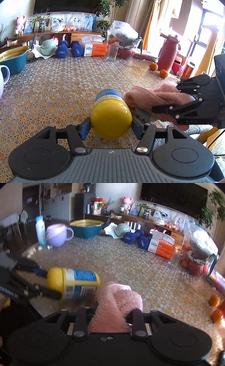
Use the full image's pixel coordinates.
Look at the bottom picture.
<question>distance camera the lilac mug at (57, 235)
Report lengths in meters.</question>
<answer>0.376</answer>
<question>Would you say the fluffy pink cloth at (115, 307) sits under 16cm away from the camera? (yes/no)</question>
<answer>yes</answer>
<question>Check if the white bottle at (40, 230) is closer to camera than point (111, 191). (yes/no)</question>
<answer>yes</answer>
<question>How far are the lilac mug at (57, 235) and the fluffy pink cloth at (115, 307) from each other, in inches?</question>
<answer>16.5</answer>
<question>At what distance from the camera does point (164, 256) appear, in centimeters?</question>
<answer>44.9</answer>
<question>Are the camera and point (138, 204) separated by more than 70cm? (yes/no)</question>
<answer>yes</answer>
